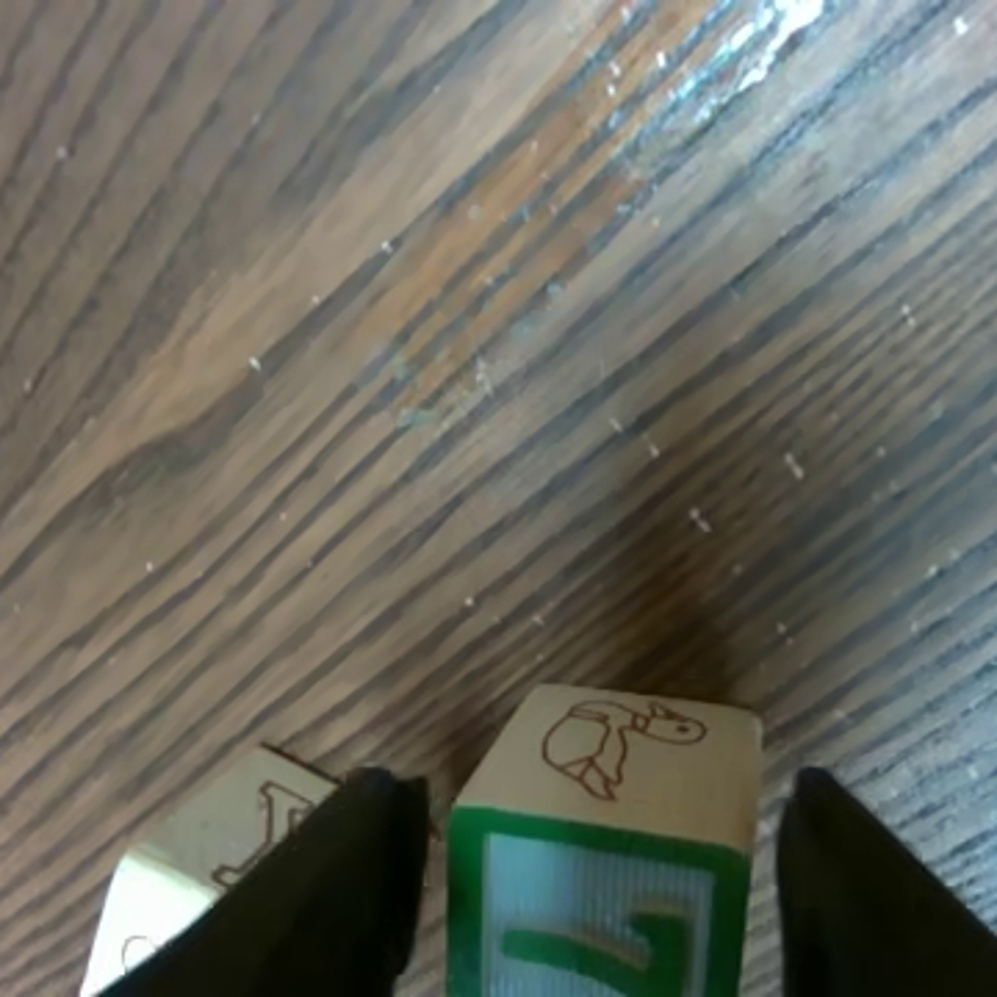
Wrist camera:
> Work out how the tool tip must move in its own frame to touch the green-faced cube at pixel [596, 901]. Use inches. Digits only. Count right and up and forward as positive.
0.1, 0.0, -0.4
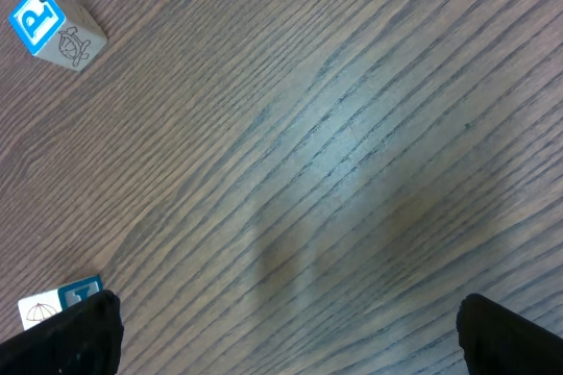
> Work out how the tool tip must move in its own frame to touch the blue-faced cube at pixel [51, 26]. Use inches. Digits only. Positive means right and up and forward.
-5.5, 2.9, 5.3
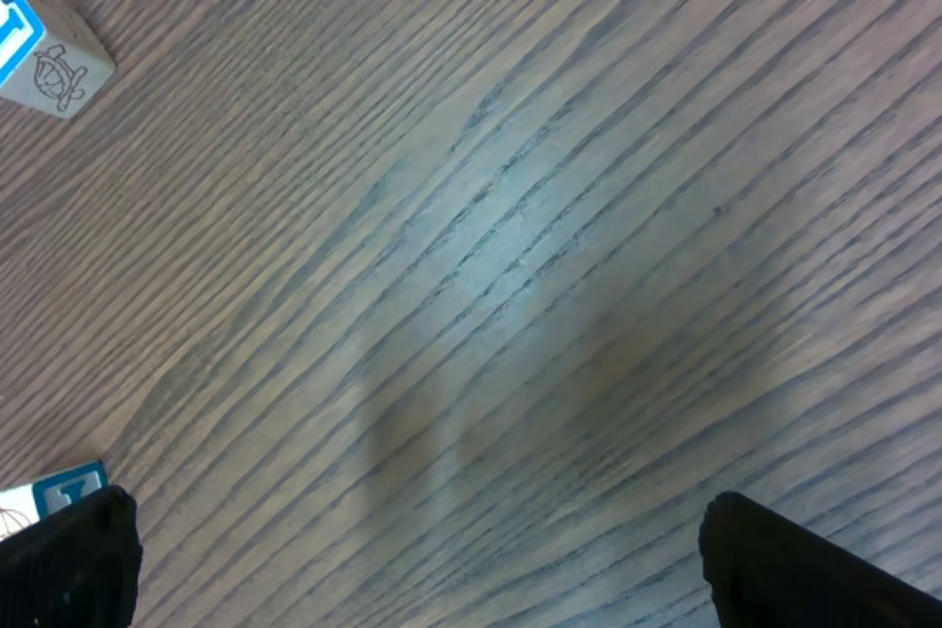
> Work out how the tool tip must move in its own frame to touch the blue-faced cube at pixel [23, 53]. Use inches. Digits only. Positive means right and up and forward.
-5.5, 2.8, 5.3
